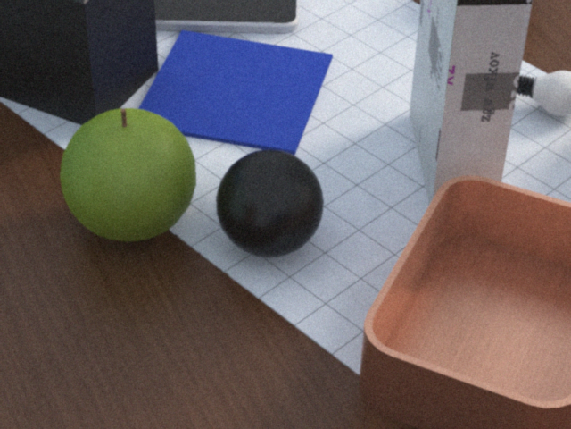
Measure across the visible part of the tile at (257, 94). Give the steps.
Physical size ≈ 10.1 cm
Opposite edges: (155, 78), (313, 104)
Apparent size = √((313 − 155)² + (104 − 78)²) = 160 px
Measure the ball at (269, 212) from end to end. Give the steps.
Physical size ≈ 5.5 cm
Opposite edges: (269, 149), (269, 256)
Apparent size = 256 − 149 = 107 px
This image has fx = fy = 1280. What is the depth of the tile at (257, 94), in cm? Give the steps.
Depth = focal length × physical size / apparent size = 1280 × 10.1 / 160 = 80.8 cm
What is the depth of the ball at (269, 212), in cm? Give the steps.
Depth = focal length × physical size / apparent size = 1280 × 5.5 / 107 = 65.8 cm
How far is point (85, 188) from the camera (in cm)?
65.2
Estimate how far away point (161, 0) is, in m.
0.853
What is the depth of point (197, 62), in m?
0.810
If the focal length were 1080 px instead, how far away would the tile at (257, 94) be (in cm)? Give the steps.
Depth = focal length × physical size / apparent size = 1080 × 10.1 / 160 = 68.2 cm
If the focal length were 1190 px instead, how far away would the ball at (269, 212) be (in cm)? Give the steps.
Depth = focal length × physical size / apparent size = 1190 × 5.5 / 107 = 61.2 cm
